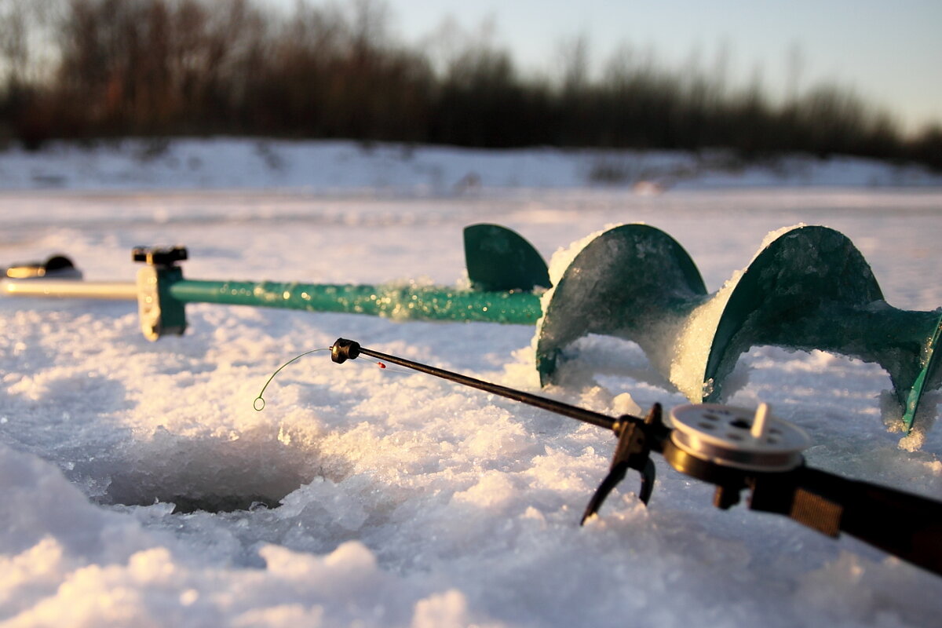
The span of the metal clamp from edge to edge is 4.4 cm.
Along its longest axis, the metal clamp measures 8.3 cm.
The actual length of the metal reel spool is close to 6.6 cm.
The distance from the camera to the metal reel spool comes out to 47.2 cm.
